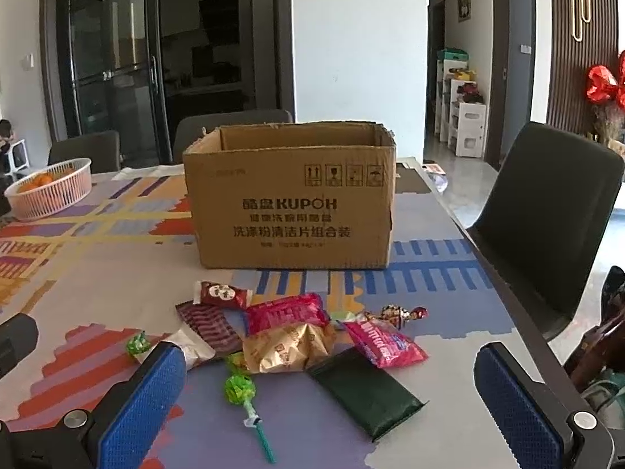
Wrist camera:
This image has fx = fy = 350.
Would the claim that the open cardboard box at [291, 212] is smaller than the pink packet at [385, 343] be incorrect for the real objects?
Yes.
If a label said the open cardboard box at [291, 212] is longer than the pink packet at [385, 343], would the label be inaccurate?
No.
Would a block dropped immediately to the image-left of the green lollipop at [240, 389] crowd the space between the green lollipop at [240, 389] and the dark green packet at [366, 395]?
No.
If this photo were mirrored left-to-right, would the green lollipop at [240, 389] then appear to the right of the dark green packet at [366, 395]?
Yes.
